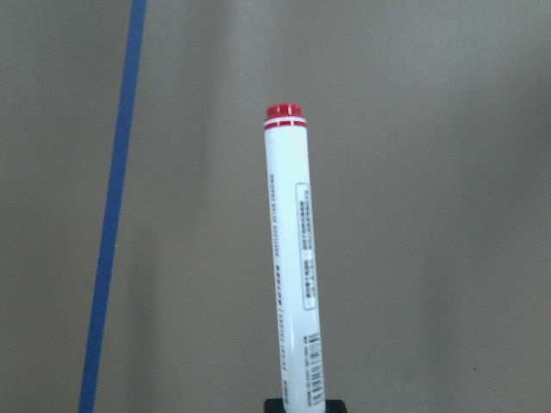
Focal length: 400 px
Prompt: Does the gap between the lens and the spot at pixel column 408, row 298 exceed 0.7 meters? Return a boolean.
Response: false

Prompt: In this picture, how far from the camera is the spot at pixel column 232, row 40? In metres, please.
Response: around 0.300 meters

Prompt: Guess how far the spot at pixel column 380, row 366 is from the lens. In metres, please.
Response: around 0.313 meters

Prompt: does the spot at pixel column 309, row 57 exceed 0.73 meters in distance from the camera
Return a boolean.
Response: false

